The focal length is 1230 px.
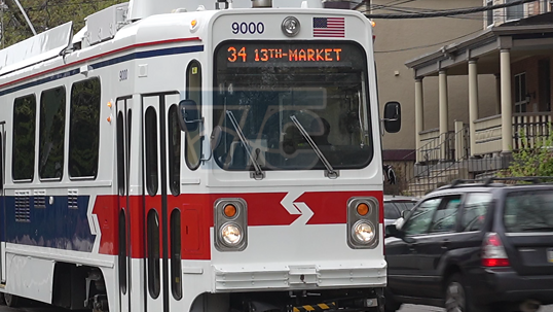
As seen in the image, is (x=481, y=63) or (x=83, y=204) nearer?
(x=83, y=204)

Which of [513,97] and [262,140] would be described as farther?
[513,97]

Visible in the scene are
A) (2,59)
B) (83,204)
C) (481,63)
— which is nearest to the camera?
(83,204)

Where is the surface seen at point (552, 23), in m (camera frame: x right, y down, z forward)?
(7.32, -3.52, 32.81)

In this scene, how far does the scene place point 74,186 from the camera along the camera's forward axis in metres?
13.5

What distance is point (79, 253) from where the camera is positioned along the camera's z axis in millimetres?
13234

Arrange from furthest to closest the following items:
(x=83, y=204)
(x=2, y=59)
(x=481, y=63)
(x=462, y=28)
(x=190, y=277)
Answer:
(x=462, y=28) → (x=481, y=63) → (x=2, y=59) → (x=83, y=204) → (x=190, y=277)

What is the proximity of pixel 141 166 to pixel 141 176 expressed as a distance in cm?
10

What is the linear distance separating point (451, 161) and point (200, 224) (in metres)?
28.1

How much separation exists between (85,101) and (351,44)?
320 centimetres

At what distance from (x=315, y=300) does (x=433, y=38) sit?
1428 inches

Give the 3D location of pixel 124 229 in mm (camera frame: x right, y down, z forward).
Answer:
(-1514, 729, 12194)

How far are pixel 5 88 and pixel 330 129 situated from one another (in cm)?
615

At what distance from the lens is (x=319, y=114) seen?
11.5 m

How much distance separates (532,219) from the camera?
1299 cm

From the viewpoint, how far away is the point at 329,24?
1172 centimetres

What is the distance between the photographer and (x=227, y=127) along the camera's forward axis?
11207mm

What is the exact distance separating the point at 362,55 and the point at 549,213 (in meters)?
2.88

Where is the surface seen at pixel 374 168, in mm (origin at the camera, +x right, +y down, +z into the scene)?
(930, 117, 11650)

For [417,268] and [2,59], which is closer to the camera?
[417,268]

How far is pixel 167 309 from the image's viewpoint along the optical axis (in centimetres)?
1140

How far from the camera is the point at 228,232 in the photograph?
36.2 feet

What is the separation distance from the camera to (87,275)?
13.7 m
